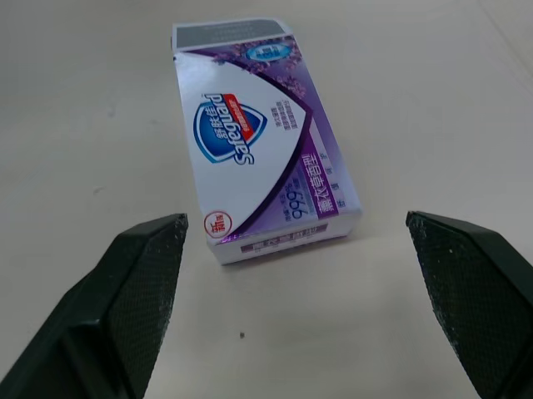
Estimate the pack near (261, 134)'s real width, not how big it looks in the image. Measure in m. 0.059 m
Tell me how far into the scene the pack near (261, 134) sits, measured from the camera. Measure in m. 0.135 m
